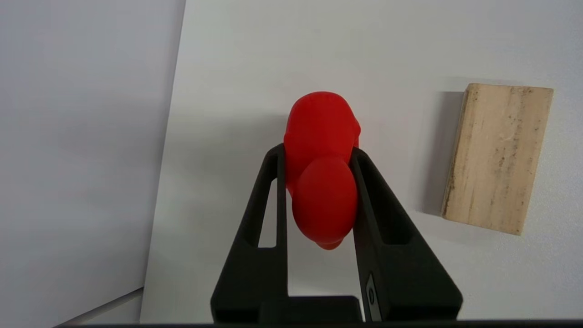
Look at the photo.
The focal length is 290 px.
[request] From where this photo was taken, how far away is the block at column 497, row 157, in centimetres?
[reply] 12.4 cm.
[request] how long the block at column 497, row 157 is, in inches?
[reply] around 2.4 in
